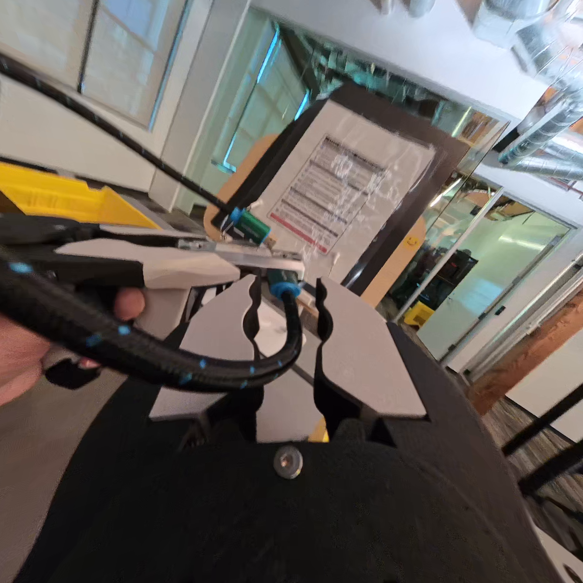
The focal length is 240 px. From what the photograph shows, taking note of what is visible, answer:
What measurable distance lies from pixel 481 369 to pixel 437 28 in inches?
172.23

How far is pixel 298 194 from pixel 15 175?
1.296 feet

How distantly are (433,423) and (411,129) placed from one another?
1.825ft

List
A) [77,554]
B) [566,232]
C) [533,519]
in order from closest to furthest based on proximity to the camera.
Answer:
[77,554], [533,519], [566,232]

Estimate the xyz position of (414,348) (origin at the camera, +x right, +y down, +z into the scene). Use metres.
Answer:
(0.041, 0.019, 0.082)

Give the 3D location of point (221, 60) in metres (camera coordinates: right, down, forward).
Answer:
(-0.765, -2.510, 2.662)

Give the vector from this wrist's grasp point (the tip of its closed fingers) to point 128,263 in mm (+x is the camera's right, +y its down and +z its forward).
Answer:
(-82, -8, -20)

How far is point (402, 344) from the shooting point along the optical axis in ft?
0.276

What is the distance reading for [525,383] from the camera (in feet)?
12.718

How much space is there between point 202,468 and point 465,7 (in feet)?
11.254

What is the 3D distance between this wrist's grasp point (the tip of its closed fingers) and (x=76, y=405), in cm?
24.3

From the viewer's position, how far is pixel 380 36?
2.259 metres

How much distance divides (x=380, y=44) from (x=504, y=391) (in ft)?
11.369

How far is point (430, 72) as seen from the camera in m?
2.177

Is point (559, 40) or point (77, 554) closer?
point (77, 554)

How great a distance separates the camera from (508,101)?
79.99 inches

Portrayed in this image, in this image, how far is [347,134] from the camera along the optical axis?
0.415m

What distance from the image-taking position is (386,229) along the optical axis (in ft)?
1.280

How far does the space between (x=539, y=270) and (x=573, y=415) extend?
8.246ft

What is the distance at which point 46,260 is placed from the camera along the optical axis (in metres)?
0.109

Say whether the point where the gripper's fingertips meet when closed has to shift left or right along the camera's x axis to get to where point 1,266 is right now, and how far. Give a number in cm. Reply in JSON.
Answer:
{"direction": "left", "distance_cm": 4.5}

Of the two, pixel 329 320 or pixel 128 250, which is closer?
pixel 329 320

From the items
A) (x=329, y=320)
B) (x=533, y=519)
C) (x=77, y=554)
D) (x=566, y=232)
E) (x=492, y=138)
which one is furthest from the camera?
(x=566, y=232)

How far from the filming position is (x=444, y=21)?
82.23 inches

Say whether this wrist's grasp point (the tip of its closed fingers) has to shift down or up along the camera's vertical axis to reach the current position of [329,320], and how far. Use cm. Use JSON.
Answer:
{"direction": "down", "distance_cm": 1.8}

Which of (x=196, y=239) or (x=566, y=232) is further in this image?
(x=566, y=232)

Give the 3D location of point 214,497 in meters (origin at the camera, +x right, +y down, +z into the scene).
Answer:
(-0.014, 0.038, 0.045)
